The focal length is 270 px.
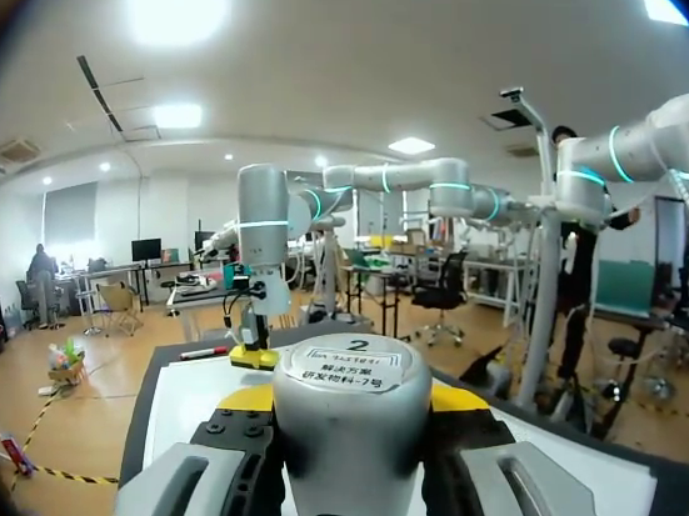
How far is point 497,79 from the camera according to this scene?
72.62 inches

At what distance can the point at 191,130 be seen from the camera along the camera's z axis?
9.622ft

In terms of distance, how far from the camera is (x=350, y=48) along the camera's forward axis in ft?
5.609

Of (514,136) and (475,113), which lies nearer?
(475,113)

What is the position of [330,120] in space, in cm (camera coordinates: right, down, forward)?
(-20.4, -187.4, 325.7)

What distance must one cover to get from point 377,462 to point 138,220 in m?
5.399

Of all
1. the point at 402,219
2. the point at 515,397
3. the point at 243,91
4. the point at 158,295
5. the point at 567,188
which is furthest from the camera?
the point at 402,219

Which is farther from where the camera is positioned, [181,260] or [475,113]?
[181,260]

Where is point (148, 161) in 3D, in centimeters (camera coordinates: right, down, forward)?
(-335.4, -168.8, 337.8)

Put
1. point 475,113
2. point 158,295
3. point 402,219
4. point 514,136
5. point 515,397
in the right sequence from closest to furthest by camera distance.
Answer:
point 515,397 < point 475,113 < point 514,136 < point 158,295 < point 402,219

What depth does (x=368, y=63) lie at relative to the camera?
1.938 m

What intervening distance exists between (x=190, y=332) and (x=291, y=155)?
12.158ft

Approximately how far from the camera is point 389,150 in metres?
4.417

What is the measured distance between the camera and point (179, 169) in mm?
4115

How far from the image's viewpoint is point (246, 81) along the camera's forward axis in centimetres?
209.1

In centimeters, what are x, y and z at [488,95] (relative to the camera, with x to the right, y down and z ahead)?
(153.8, -182.5, 219.1)

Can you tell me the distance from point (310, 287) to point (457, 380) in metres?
4.268

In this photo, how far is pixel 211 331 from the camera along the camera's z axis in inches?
85.96

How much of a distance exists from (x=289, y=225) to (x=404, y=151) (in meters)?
4.478

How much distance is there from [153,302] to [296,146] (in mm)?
3789

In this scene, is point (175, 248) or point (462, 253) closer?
point (462, 253)

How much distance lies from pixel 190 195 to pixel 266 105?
259.6 cm

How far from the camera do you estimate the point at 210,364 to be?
1.919 ft
